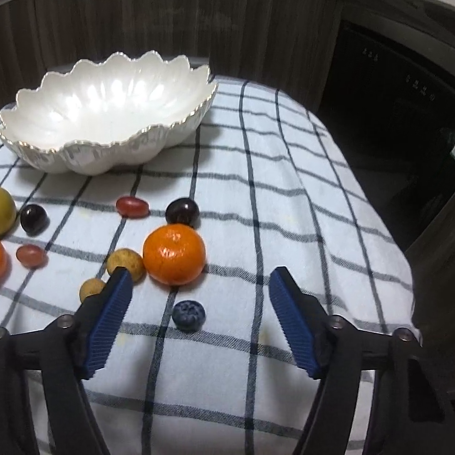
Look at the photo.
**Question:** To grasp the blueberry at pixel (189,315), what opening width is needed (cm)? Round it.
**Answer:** My estimate is 2 cm.

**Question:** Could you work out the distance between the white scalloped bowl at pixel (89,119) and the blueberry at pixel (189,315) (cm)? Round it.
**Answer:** roughly 31 cm

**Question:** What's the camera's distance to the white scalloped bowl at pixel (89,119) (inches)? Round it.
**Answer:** Somewhere near 13 in.

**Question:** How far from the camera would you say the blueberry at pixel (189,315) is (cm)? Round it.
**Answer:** That's 15 cm.

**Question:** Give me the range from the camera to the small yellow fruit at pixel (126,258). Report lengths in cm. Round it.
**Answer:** The small yellow fruit at pixel (126,258) sits about 17 cm away.

